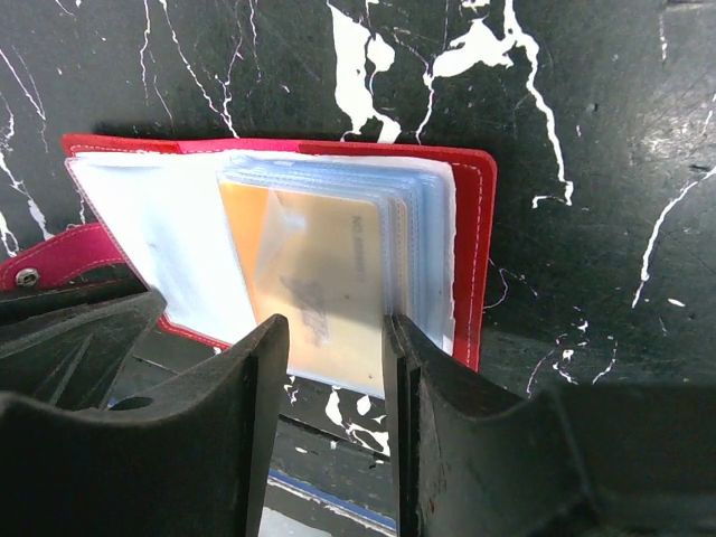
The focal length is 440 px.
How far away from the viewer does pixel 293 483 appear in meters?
0.29

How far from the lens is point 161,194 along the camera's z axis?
156 mm

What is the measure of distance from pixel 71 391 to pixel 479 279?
16.4 centimetres

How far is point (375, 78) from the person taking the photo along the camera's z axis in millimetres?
118

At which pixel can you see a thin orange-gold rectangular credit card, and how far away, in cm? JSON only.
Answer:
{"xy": [326, 270], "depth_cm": 14.4}

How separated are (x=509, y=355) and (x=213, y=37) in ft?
0.46

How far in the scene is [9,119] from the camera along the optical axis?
18.0 centimetres

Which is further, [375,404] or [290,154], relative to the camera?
[375,404]

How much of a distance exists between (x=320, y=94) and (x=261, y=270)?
64mm

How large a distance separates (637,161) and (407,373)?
7.6 centimetres

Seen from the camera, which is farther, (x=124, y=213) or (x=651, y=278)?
(x=124, y=213)

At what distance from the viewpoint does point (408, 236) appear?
0.414ft

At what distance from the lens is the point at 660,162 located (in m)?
0.10

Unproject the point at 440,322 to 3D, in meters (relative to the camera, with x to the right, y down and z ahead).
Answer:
(0.027, 0.017, 0.149)

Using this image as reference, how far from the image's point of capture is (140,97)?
0.492 feet

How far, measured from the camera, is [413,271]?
0.13m

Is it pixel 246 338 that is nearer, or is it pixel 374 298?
pixel 246 338

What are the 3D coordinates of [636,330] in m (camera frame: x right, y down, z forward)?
(0.085, 0.018, 0.133)
